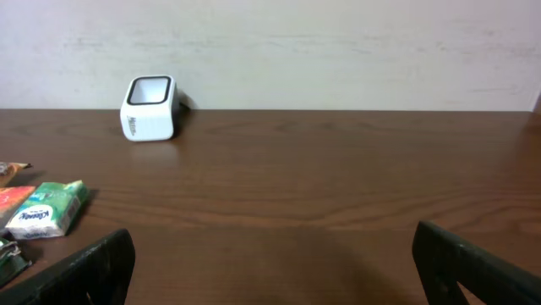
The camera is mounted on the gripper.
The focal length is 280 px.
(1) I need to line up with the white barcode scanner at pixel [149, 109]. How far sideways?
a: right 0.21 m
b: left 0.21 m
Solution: b
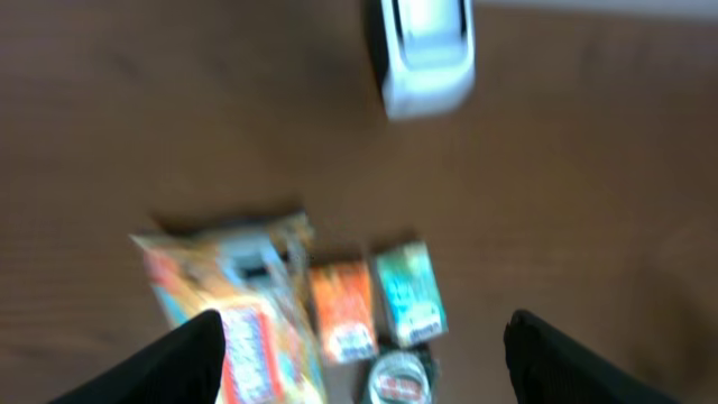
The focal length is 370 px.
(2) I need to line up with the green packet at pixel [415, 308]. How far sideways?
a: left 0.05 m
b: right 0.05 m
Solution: b
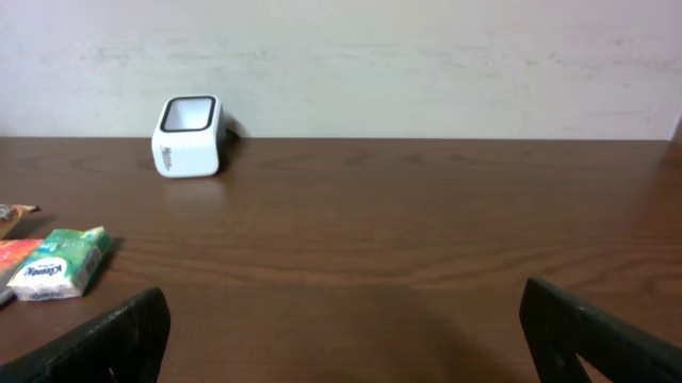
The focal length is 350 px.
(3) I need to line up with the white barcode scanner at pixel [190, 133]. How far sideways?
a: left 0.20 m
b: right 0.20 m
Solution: a
